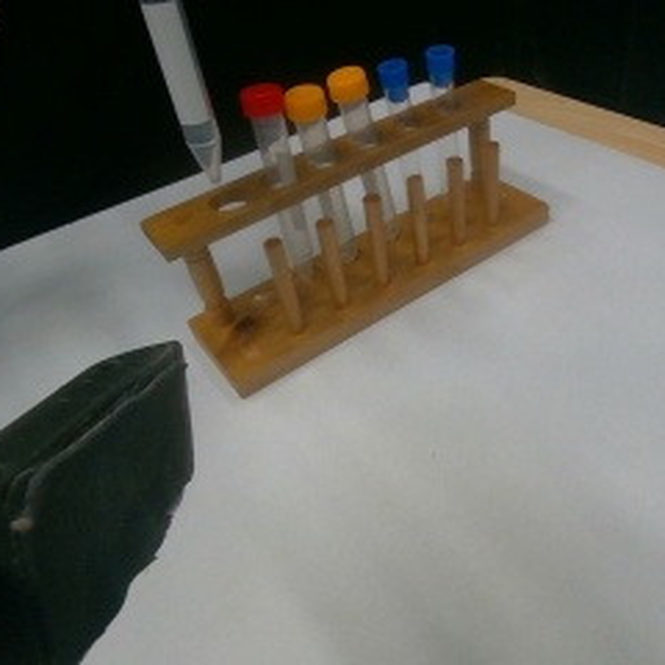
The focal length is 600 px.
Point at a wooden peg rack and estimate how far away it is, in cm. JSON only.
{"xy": [264, 328], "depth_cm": 34.4}
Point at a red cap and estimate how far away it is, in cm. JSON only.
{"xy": [261, 98], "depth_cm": 29.4}
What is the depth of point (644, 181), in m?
0.451
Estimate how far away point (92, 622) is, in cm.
6.6
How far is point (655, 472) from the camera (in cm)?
26.8
